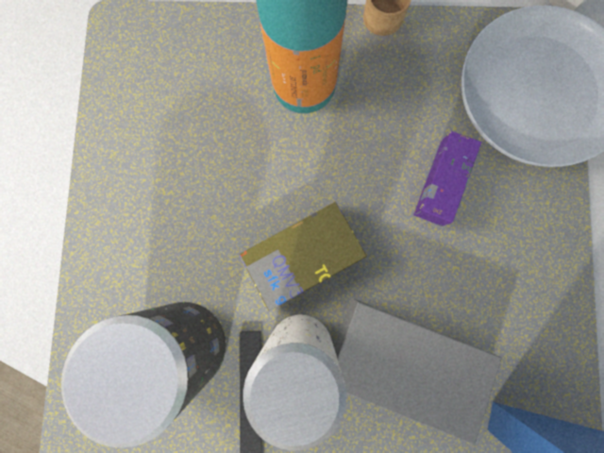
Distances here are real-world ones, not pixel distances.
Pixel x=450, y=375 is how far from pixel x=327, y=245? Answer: approx. 13.1 cm
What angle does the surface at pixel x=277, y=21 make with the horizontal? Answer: approx. 63 degrees
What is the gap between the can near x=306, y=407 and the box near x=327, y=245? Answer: approx. 1.3 cm
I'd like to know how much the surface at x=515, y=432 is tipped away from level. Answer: approx. 90 degrees
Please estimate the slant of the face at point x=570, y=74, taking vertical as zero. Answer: approx. 90 degrees
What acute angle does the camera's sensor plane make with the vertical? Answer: approx. 83 degrees
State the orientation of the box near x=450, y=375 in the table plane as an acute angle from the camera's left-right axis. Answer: approx. 21 degrees
